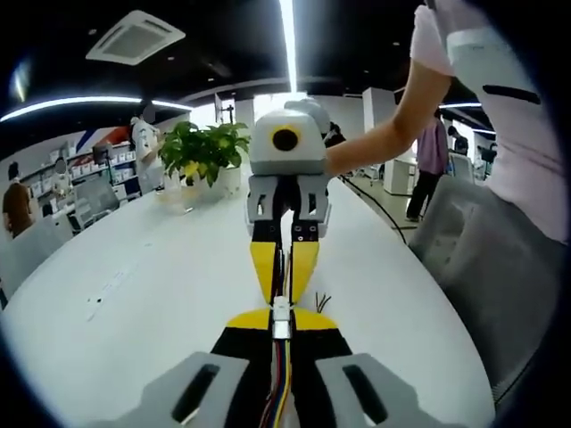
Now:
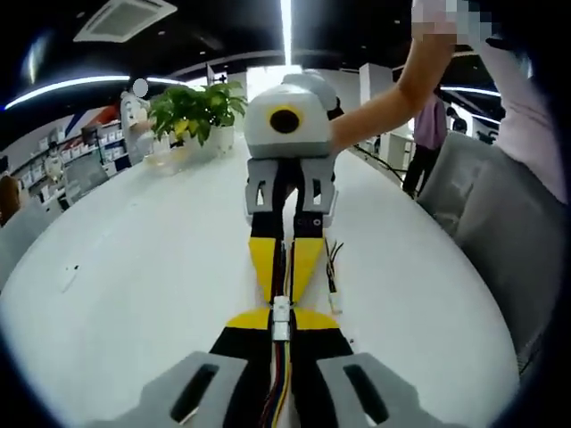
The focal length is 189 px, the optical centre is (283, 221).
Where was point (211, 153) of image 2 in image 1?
[219, 194]
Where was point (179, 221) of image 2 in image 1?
[194, 267]
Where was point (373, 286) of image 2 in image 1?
[351, 330]
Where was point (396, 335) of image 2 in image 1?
hidden
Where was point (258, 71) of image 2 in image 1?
[264, 98]
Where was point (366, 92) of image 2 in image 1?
[369, 116]
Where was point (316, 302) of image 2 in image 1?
hidden
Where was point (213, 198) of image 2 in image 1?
[223, 245]
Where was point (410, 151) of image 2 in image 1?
[414, 175]
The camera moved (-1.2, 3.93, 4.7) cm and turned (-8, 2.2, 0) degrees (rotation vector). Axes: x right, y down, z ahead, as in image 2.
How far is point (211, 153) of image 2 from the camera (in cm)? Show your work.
Match in image 1: (219, 194)
Lens distortion: too large to triangulate
Estimated depth ≈ 59.2 cm
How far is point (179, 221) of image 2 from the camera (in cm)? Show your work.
Match in image 1: (194, 267)
Lens distortion: too large to triangulate
Estimated depth ≈ 26.4 cm
